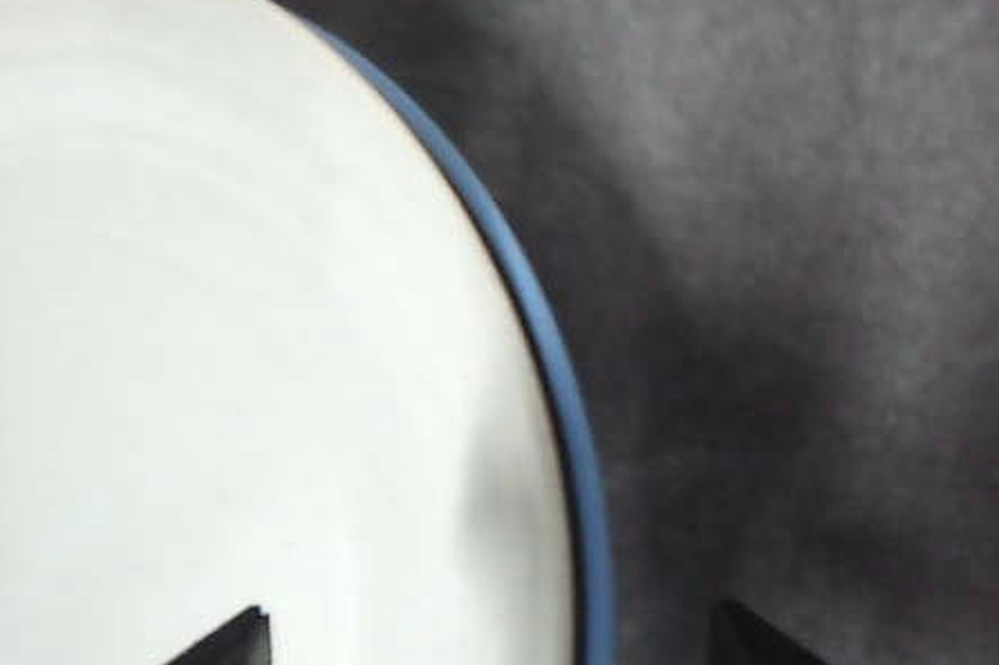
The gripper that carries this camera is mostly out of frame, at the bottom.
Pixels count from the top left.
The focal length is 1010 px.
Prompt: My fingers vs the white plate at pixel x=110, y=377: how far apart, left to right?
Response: left: 67 millimeters

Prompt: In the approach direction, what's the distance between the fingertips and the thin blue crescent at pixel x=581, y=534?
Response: roughly 9 millimeters

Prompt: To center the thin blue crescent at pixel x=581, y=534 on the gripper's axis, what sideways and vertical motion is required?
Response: right: 11 millimeters, up: 9 millimeters

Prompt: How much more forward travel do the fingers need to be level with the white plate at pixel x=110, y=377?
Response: roughly 64 millimeters

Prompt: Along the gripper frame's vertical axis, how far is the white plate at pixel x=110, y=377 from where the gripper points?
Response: up: 11 millimeters

